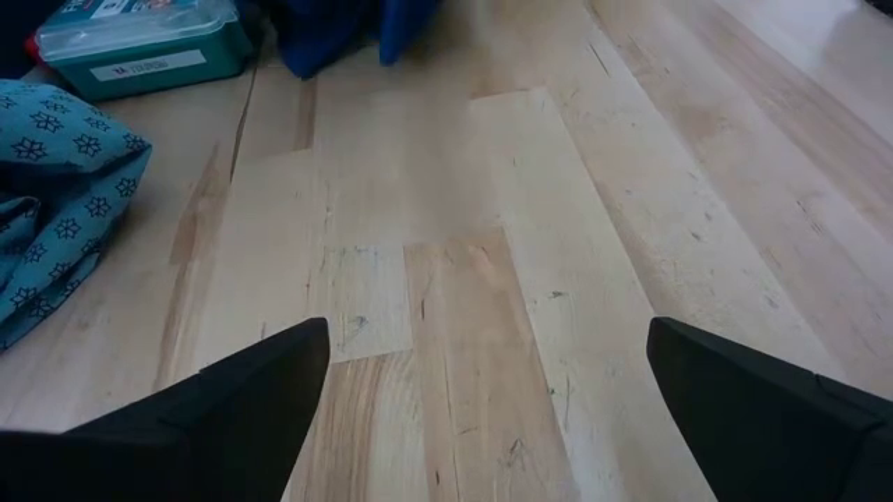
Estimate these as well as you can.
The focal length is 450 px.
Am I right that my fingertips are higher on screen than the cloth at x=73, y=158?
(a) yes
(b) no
b
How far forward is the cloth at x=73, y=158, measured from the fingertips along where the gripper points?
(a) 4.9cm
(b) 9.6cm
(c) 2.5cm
b
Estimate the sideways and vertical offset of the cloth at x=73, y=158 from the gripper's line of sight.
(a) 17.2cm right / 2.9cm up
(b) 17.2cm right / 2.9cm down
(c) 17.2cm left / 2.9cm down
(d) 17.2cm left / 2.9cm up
d
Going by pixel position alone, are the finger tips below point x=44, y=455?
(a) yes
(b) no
b
